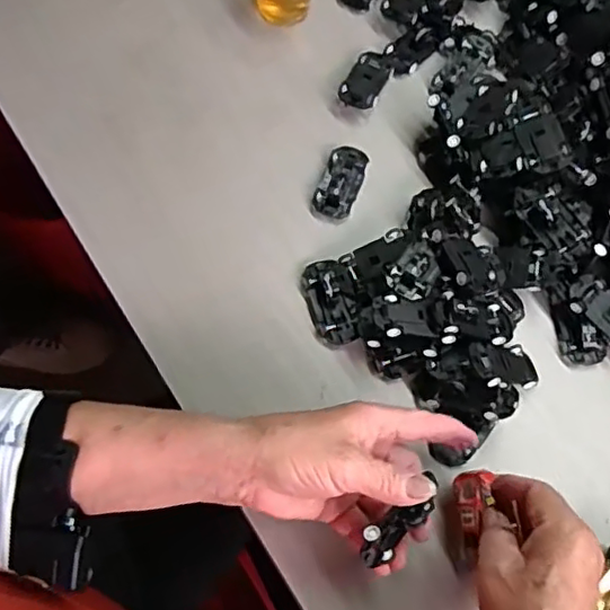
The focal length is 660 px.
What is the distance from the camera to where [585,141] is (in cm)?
49.3

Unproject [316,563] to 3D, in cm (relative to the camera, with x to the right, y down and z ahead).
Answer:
(0.7, 16.6, 40.5)

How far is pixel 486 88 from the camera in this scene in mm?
541

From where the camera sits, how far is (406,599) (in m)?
0.394

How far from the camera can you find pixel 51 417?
0.363 m

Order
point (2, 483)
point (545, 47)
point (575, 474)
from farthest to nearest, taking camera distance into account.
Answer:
point (545, 47) → point (575, 474) → point (2, 483)

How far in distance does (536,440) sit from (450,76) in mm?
304

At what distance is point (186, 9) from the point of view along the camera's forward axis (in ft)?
1.946

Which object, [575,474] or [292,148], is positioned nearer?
[575,474]

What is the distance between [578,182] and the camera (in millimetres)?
489

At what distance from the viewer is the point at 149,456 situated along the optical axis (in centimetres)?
35.6

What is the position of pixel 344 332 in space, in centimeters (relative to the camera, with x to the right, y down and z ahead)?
(2.8, 2.0, 46.5)

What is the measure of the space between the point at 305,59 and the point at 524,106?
0.187m

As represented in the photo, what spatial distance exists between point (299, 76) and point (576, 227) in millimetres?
256

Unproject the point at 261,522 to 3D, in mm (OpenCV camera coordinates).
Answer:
(-28, 141, 411)

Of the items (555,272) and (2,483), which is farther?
(555,272)

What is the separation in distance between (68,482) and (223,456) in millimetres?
87

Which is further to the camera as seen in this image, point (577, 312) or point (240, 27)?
point (240, 27)

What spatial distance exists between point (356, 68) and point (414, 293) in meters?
0.215

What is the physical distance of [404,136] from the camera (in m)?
0.539

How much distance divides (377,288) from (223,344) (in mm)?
114

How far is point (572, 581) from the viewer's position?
316 mm

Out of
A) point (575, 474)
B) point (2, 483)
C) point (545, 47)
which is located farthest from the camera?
point (545, 47)
